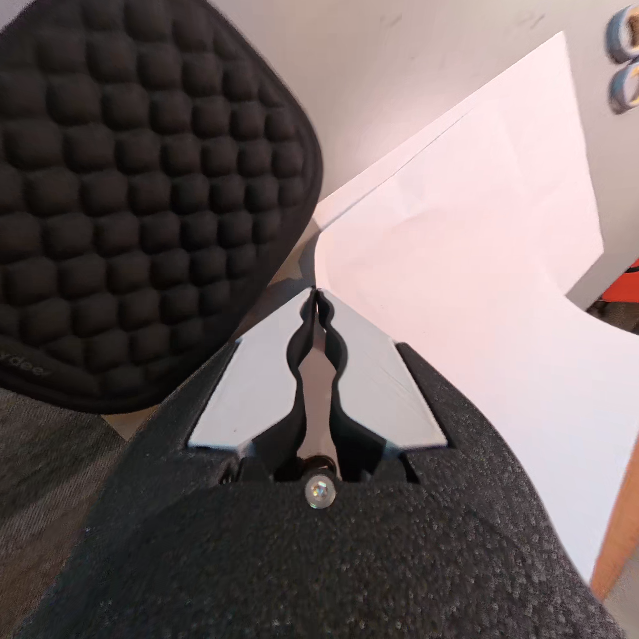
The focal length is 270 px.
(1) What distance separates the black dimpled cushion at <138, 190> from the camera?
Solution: It's roughly 0.112 metres from the lens.
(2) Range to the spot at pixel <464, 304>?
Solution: The depth is 0.222 metres.
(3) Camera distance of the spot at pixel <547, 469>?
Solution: The spot at pixel <547, 469> sits about 0.196 metres away.
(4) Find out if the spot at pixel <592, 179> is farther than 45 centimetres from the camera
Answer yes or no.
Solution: no
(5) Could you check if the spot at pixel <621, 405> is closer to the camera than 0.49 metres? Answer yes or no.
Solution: yes
